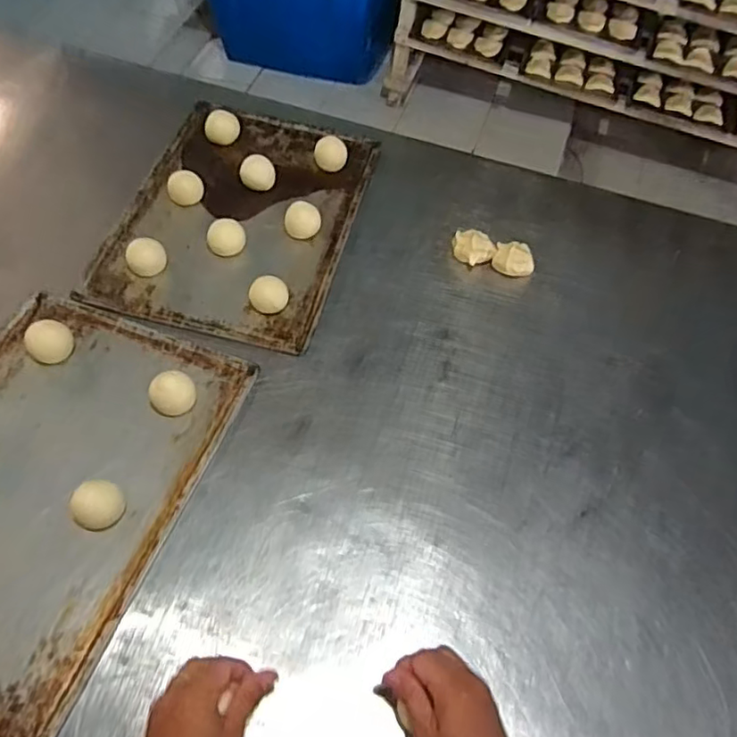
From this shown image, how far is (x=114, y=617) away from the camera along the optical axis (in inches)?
23.19

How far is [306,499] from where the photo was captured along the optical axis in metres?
0.671

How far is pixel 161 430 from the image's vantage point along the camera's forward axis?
27.69 inches

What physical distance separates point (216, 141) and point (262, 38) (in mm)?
1571

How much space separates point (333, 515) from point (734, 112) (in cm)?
209.4

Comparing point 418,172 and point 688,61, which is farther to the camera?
point 688,61

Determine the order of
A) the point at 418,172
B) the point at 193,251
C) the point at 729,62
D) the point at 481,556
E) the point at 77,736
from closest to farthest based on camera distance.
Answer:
the point at 77,736 → the point at 481,556 → the point at 193,251 → the point at 418,172 → the point at 729,62

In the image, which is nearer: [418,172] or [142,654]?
[142,654]

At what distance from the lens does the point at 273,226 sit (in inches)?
35.47

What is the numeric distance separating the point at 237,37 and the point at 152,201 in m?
1.735

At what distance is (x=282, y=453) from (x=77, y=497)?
22.1 centimetres

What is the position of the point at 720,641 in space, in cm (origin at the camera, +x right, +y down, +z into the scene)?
(35.9, 27.9, 60.6)

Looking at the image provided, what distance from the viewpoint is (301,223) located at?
2.881 feet

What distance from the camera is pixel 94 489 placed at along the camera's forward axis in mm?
634

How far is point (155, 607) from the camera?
0.598m

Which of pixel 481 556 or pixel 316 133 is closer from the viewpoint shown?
pixel 481 556

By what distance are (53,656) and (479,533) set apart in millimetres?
443

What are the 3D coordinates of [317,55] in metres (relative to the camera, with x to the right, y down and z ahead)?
(-0.196, -1.195, 2.271)

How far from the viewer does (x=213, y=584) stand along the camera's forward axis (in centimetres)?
61.3

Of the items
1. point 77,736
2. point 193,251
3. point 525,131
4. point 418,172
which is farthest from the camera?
point 525,131

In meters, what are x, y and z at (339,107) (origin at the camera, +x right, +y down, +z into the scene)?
(-0.116, -1.043, 2.376)

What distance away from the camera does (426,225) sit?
3.080ft

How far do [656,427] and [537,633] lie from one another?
311mm
